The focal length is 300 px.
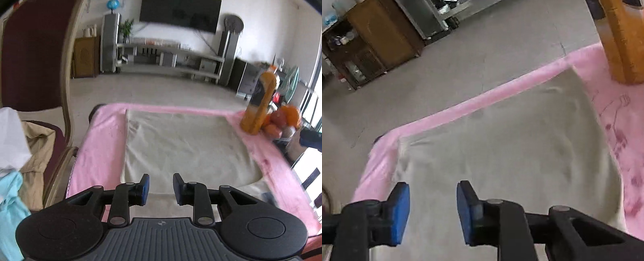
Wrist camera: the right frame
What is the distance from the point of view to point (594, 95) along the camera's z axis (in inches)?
18.77

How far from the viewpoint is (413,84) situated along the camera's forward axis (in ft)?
6.56

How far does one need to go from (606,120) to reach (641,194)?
0.14 metres

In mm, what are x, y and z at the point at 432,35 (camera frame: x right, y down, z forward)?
(-401, -778, 2382)

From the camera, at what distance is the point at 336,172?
164.9 centimetres

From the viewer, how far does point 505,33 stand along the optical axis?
6.028 feet

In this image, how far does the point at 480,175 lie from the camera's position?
0.48 m

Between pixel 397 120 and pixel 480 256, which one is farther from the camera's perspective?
pixel 397 120

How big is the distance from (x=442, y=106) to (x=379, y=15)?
1.08m

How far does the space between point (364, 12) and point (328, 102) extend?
1.24 m

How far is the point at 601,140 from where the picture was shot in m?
0.41

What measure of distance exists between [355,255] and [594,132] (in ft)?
1.34

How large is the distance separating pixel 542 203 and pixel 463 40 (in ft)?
6.27

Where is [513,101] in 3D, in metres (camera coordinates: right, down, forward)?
(0.060, -0.056, 0.579)

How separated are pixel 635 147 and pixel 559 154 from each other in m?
0.11

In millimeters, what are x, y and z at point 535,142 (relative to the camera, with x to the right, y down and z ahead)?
(83, 19, 469)

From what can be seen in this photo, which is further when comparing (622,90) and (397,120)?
(397,120)

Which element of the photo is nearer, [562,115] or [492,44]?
[562,115]

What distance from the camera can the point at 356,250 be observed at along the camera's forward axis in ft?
0.21

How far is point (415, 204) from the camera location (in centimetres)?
49.9

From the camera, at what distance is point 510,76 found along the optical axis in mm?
1440

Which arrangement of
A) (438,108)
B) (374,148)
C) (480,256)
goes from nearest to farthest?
(480,256), (374,148), (438,108)

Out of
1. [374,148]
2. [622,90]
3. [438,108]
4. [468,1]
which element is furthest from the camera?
[468,1]
